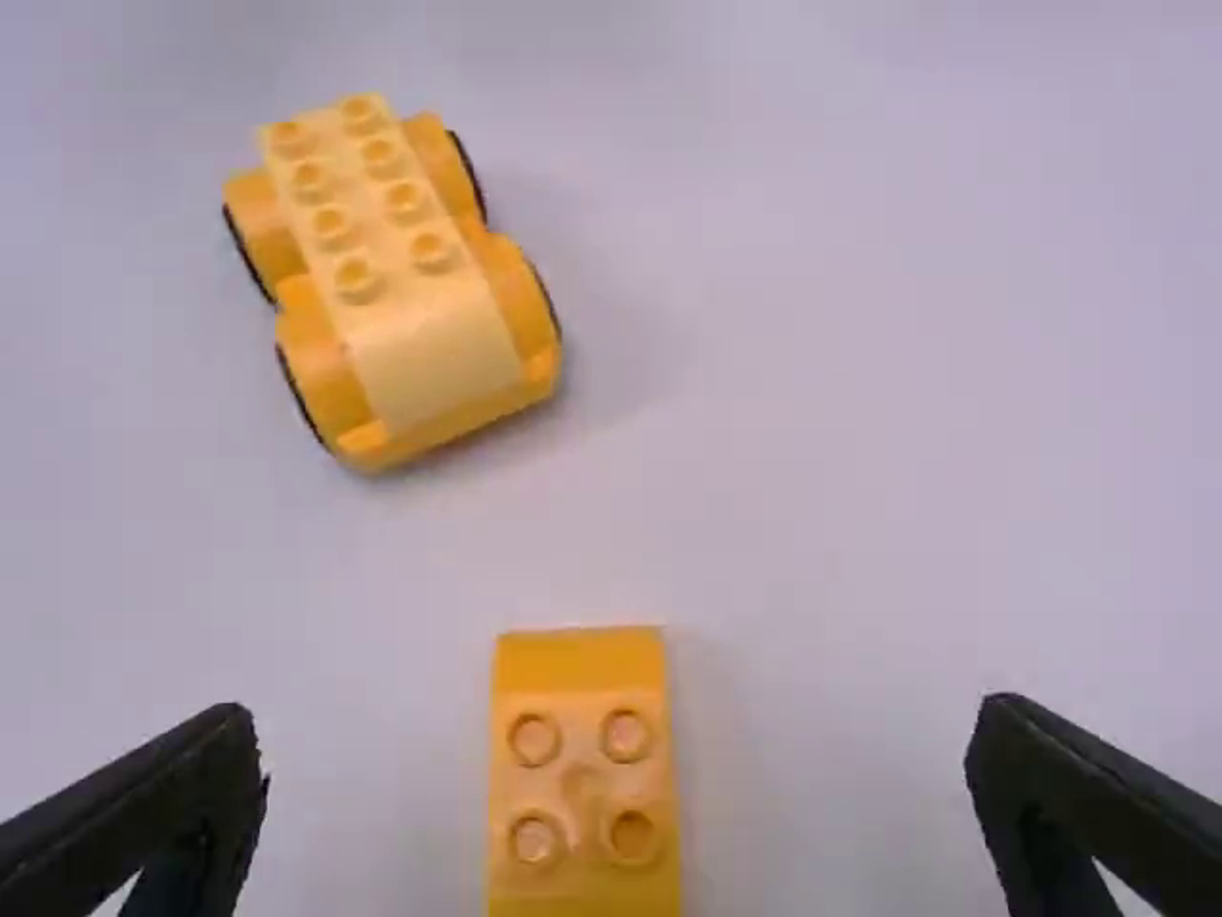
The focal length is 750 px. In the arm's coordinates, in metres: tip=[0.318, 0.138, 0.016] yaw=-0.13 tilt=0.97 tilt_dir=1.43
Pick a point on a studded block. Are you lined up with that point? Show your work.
Studded block: at (583, 774)
Where the gripper would land if lowered straight down: (617, 776)
Offset right in the picture ≈ -0.005 m
Offset up in the picture ≈ 0.000 m
Picture right, in the arm's axes = (cos(yaw), sin(yaw)) = (cos(-0.13), sin(-0.13)) = (0.992, -0.130)
Picture up, in the arm's axes = (-sin(yaw), cos(yaw)) = (0.130, 0.992)
Move = offset right × picture right + offset up × picture up = -0.005 × (0.992, -0.130) + 0.000 × (0.130, 0.992) = (-0.005, 0.001) m
Goal = tip + move = (0.318, 0.138) + (-0.005, 0.001) = (0.313, 0.139) m
Distance to move = √((-0.005)² + 0.001²) = 0.005 m
Lined up (within 0.02 m)? 0.005 < 0.02, so yes
